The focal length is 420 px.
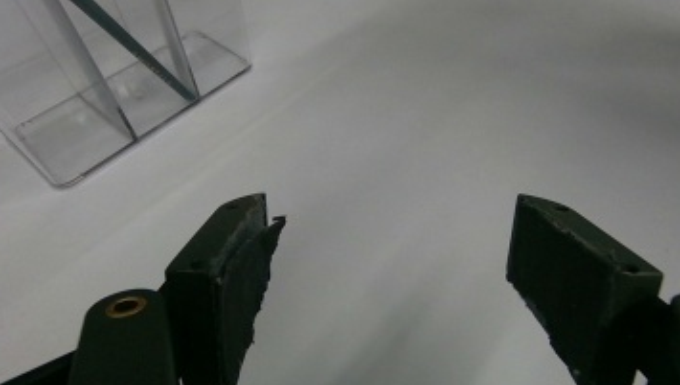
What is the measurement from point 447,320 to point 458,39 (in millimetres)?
197

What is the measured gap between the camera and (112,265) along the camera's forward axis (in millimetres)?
182

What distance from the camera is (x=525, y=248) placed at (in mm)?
92

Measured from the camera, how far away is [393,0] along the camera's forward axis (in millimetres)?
308

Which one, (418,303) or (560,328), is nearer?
(560,328)

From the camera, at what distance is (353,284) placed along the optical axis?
178 mm

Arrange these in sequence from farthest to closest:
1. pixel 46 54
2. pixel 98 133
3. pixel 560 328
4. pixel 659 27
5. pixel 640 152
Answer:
pixel 659 27, pixel 640 152, pixel 98 133, pixel 46 54, pixel 560 328

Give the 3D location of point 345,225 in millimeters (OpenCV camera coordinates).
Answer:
(3, 15, 196)

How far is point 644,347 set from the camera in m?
0.07

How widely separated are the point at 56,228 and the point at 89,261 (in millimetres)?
26

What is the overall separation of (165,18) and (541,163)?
20.0 centimetres

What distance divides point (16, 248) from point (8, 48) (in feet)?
0.28

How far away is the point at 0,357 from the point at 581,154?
0.921ft

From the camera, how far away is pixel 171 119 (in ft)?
0.76

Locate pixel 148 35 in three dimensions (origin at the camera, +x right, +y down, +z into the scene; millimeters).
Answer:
(-87, -72, 193)

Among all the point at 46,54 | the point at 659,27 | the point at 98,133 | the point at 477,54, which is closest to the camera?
the point at 46,54

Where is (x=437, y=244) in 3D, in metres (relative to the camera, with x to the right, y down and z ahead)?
(0.045, 0.024, 0.190)

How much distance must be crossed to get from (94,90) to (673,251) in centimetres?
27.8

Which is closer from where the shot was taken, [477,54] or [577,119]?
[577,119]

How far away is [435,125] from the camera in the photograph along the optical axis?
0.23 metres

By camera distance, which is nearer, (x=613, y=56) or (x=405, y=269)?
(x=405, y=269)

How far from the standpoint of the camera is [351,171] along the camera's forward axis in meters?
0.21

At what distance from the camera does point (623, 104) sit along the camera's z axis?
0.25m
